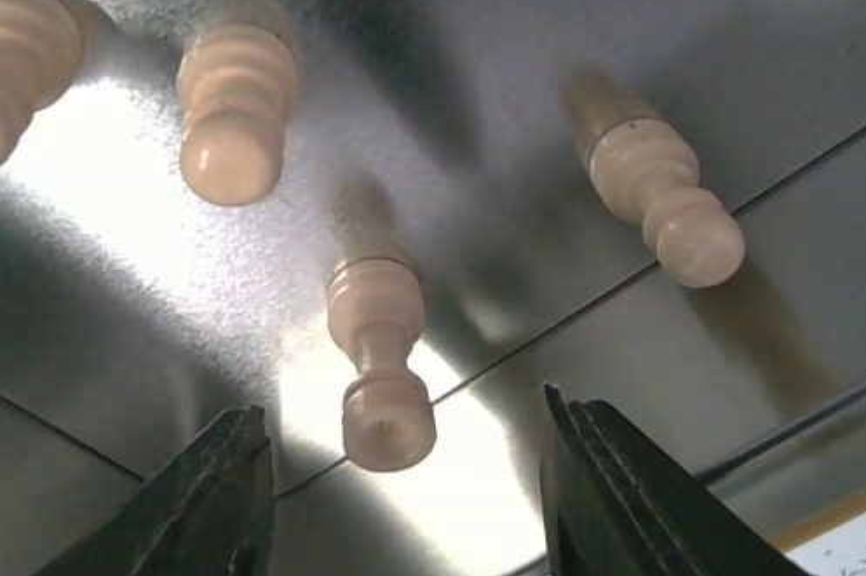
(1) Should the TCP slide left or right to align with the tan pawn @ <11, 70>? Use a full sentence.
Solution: The lateral correction needed for the tan pawn @ <11, 70> is to the left.
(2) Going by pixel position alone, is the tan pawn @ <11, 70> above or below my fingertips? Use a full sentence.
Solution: In the image, the tan pawn @ <11, 70> is above the fingertips.
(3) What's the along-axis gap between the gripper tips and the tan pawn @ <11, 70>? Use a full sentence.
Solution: The fingertips would come level with the tan pawn @ <11, 70> after a forward move of 0.9 cm.
